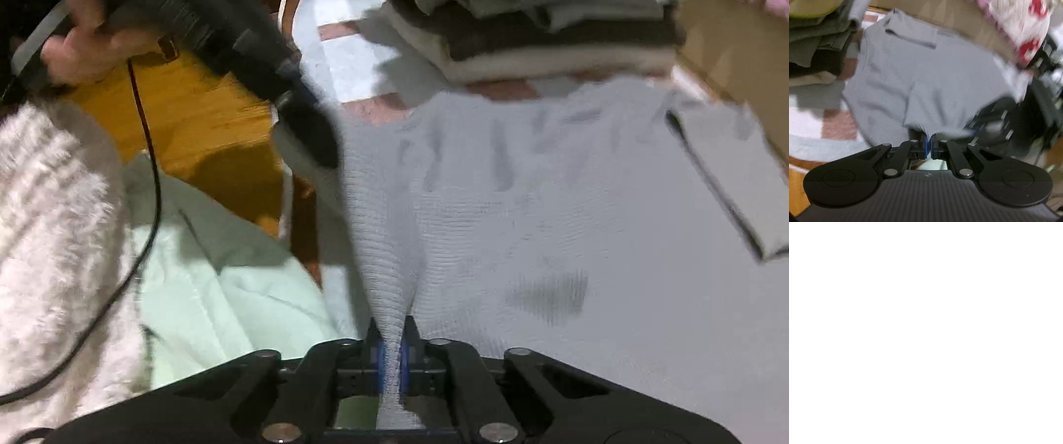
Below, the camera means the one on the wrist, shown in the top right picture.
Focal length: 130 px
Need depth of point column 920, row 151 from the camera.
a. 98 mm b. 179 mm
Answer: a
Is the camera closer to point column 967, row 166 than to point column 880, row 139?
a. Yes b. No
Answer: a
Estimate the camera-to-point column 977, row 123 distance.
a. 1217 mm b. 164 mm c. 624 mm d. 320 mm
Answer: b
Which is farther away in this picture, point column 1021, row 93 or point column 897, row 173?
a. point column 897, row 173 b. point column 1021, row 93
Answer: b
